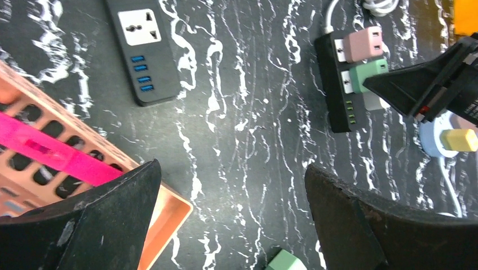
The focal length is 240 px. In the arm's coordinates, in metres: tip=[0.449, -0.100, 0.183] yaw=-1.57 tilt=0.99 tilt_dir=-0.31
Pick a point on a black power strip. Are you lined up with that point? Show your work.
Black power strip: pixel (140, 30)
Spot straight below the gripper: (176, 156)
Error right in the image: about -0.047 m
Error up in the image: about 0.134 m
Image right, in the arm's axes = (cos(yaw), sin(yaw)) = (cos(-1.57), sin(-1.57)) = (0.001, -1.000)
Image up, in the arm's axes = (-sin(yaw), cos(yaw)) = (1.000, 0.001)
Move = error right * image right + error up * image up = -0.047 * (0.001, -1.000) + 0.134 * (1.000, 0.001) = (0.134, 0.047) m
Goal = tip + move = (0.449, -0.100) + (0.134, 0.047) = (0.583, -0.053) m
Distance to move = sqrt(0.134^2 + 0.047^2) = 0.142 m
Lined up (within 0.02 m)? 0.142 >= 0.02, so no
